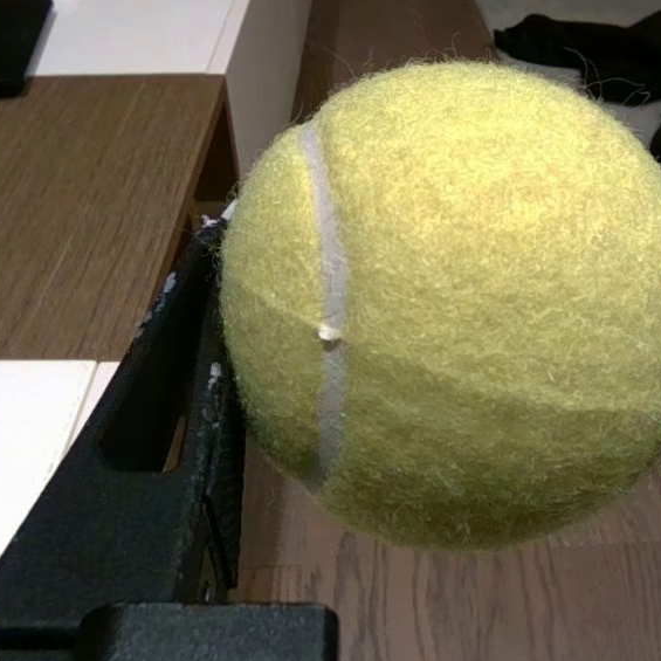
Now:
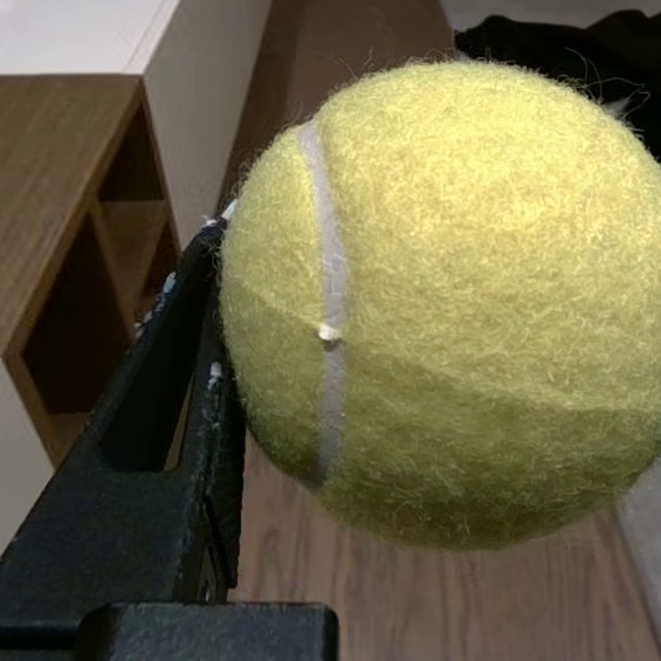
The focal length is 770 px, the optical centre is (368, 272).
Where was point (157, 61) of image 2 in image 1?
[234, 61]
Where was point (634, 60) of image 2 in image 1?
out of view
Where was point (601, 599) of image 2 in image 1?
out of view
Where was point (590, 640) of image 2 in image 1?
out of view
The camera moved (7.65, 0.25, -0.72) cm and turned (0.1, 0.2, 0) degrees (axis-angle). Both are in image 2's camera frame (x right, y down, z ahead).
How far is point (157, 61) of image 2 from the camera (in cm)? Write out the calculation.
Match in image 1: (234, 61)
Lens distortion: small
Corrected for the turn = (234, 61) rotated by (-0.1, -0.2, 0) degrees = (231, 62)
Parallax in x = 231 − 157 = 74 px
Pixels from centre = 231 − 368 = -137 px
Depth = (focal length × move right − pixels from centre × move ahead) / parallax = (770 × 7.65 − (-137) × (-0.72)) / 74 = (5890.5 − 98.64) / 74 = 5791.86 / 74 = 78.3 cm
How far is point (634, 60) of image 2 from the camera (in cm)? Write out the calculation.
Match in image 1: out of view, so can't triangulate
Estimated depth ≈ 141.9 cm
